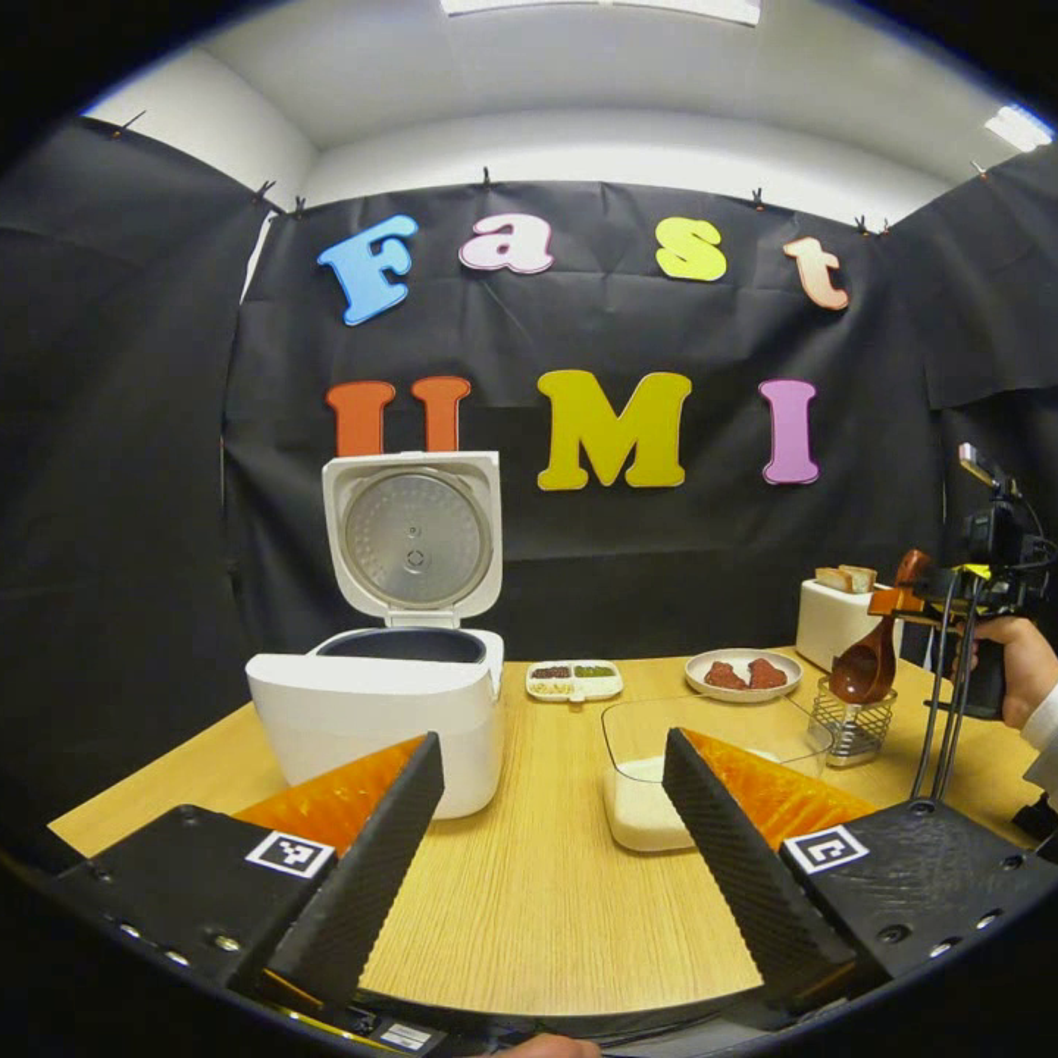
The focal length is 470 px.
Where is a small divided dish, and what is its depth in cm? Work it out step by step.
Location: (573, 679)
Edges: (525, 682), (622, 682)
Apparent size = 622 − 525 = 97 px
True size ≈ 15.0 cm
Depth = focal length × true size ÷ apparent size = 470 × 15.0 ÷ 97 = 72.7 cm
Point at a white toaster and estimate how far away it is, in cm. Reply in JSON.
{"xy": [836, 616], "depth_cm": 63.6}
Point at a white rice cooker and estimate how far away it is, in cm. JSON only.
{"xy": [378, 707], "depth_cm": 29.8}
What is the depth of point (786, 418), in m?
0.952
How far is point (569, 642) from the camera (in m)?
1.001
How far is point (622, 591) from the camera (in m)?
1.009
